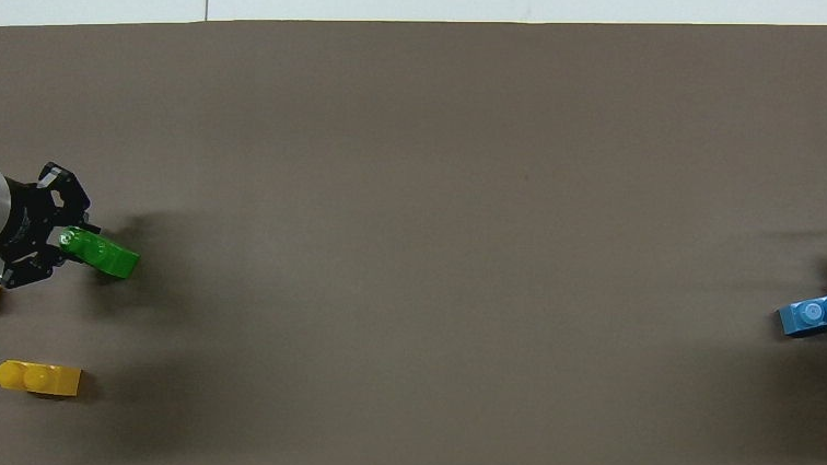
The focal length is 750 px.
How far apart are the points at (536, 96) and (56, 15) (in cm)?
59.4
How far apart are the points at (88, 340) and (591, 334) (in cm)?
57.5
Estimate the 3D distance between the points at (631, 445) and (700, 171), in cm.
33.1
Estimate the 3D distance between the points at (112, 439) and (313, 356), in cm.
24.0
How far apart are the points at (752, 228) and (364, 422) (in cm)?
50.1
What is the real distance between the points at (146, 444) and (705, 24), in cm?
81.3
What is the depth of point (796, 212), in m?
0.876
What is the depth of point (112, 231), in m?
0.873
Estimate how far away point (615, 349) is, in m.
0.853
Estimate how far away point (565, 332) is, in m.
0.861
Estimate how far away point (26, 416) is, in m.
0.847
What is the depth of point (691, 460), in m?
0.845
